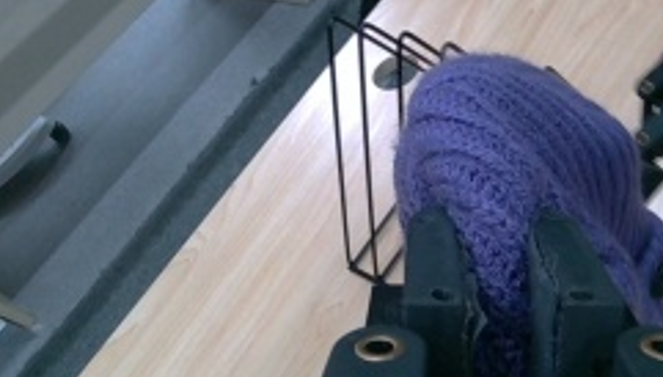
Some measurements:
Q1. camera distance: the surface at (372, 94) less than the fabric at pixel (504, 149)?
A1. no

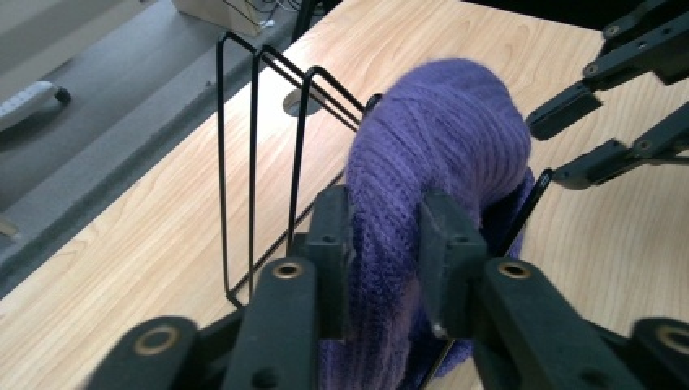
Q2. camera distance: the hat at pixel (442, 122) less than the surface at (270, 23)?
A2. yes

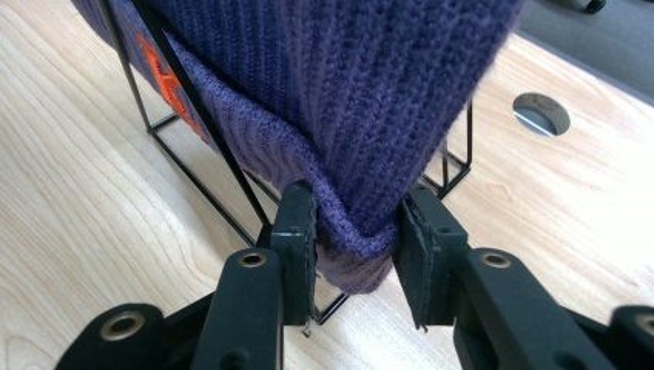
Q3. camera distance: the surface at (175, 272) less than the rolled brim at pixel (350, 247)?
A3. no

